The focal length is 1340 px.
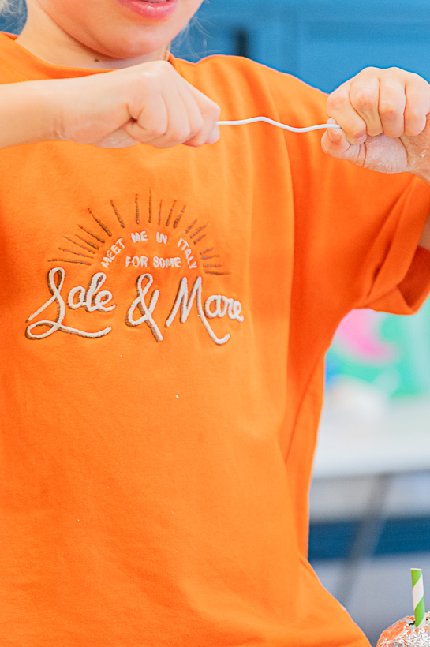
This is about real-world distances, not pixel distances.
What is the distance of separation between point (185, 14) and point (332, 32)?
1765 millimetres

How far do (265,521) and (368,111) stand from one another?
1.02 feet

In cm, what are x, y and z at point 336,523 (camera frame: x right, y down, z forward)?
(23, 39, 264)

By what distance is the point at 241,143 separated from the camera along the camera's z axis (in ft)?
3.54

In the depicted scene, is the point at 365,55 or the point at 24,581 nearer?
the point at 24,581

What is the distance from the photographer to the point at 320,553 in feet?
8.56

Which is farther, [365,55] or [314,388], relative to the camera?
[365,55]

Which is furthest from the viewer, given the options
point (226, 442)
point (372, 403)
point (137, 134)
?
point (372, 403)

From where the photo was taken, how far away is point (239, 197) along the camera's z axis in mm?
1054

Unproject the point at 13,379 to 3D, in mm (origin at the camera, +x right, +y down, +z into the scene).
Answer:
(-145, 40, 960)

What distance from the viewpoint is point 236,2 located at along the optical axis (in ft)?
8.54

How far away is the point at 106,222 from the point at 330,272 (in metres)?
0.21

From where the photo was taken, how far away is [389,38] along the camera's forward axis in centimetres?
276

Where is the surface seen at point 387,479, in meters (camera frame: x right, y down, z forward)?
(0.31, 0.28, 2.44)

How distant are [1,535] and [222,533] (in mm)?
157

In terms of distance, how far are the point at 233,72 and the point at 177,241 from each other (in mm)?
193

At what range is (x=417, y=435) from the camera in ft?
7.87

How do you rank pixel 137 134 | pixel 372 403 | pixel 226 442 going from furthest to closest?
1. pixel 372 403
2. pixel 226 442
3. pixel 137 134

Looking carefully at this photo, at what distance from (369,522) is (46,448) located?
1607 mm

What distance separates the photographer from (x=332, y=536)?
2.62 m

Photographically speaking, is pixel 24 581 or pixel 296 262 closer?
pixel 24 581

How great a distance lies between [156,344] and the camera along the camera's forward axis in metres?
0.97

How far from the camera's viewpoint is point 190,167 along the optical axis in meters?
1.04
